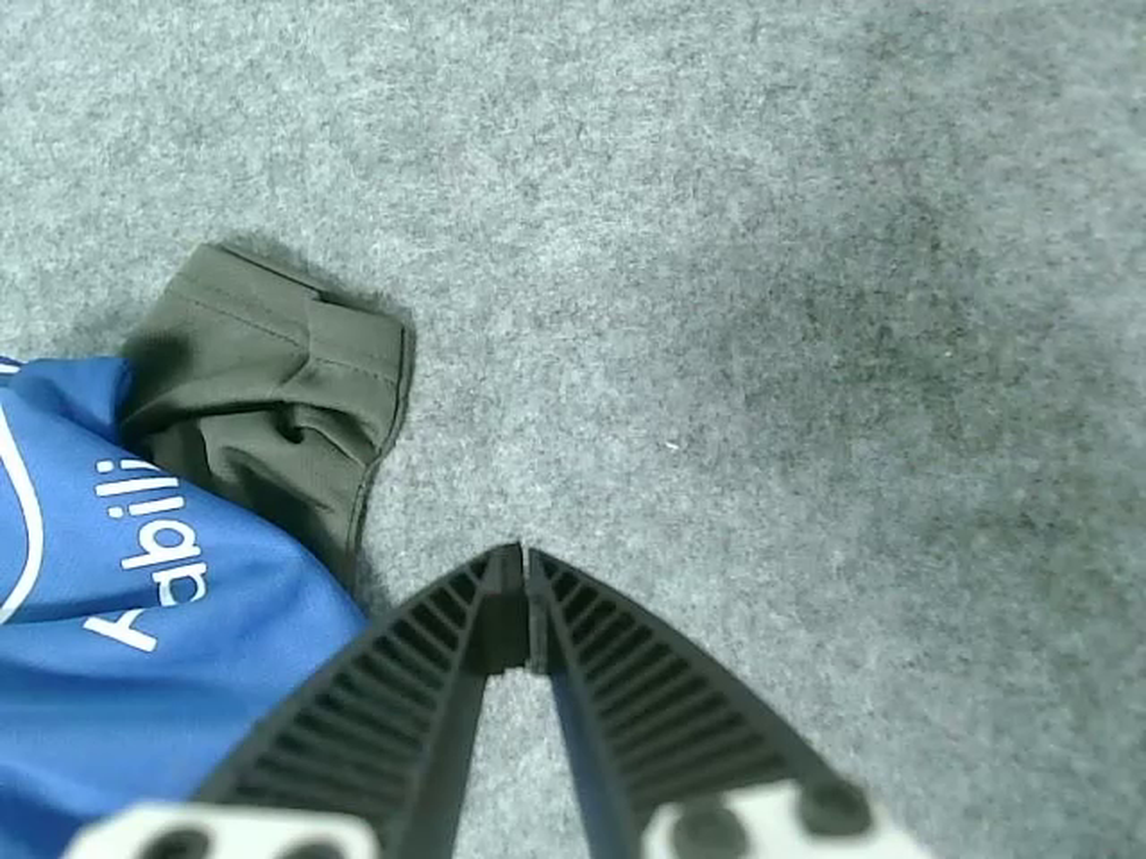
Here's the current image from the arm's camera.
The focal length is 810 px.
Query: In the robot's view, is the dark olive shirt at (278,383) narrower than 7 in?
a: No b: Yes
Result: b
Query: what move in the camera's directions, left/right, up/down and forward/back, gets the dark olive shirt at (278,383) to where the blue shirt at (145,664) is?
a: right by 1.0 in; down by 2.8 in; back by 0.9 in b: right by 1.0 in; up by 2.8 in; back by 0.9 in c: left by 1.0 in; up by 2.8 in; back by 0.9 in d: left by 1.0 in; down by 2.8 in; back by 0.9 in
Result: d
